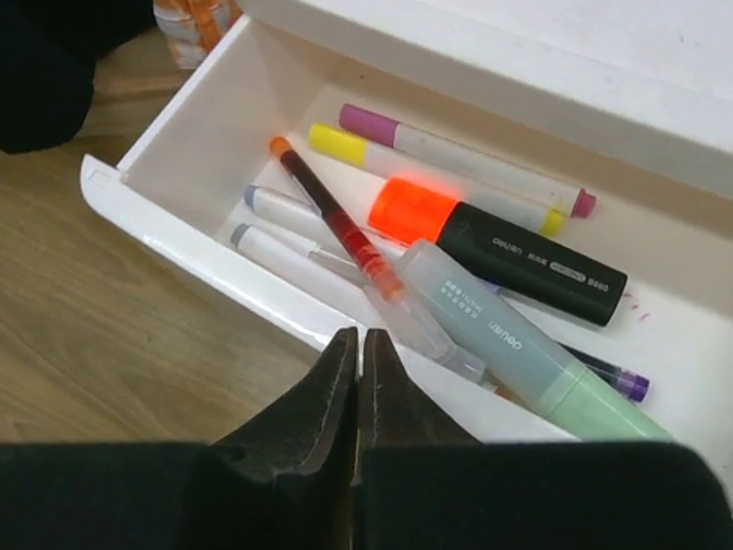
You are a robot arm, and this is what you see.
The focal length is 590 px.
nearest pick (the spot at x=47, y=211, the spot at x=65, y=122) - the spot at x=65, y=122
nearest pick (the spot at x=287, y=430, the spot at x=245, y=389) - the spot at x=287, y=430
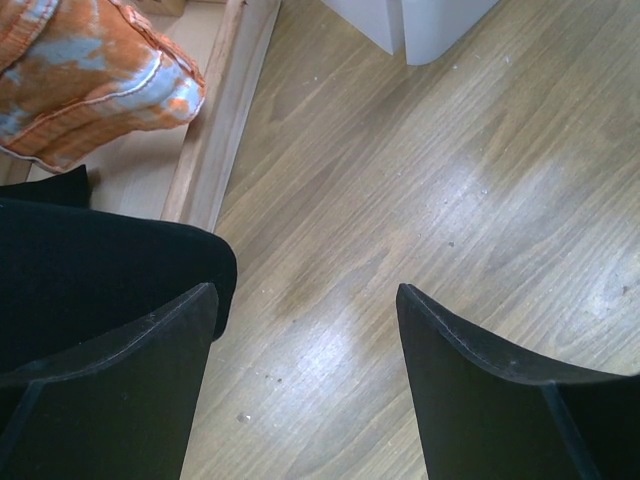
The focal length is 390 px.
nearest pick (the spot at x=382, y=110, the spot at x=95, y=313) - the spot at x=95, y=313
nearest pick (the spot at x=244, y=365, the spot at x=21, y=257) - the spot at x=21, y=257
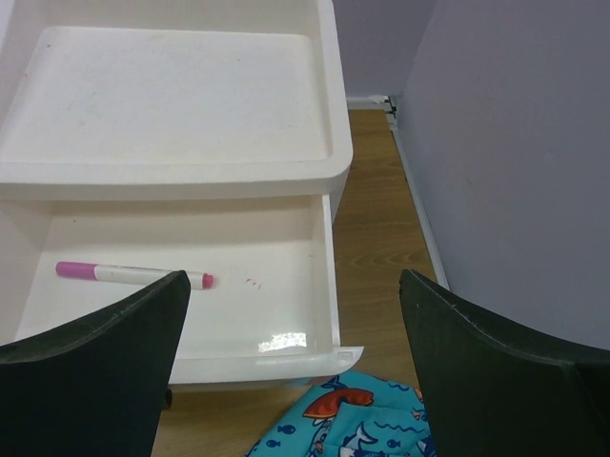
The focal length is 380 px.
nearest pick (the spot at x=151, y=301, the spot at x=254, y=373) - the spot at x=151, y=301
nearest pick (the spot at x=43, y=89, the spot at x=474, y=222) - the spot at x=43, y=89
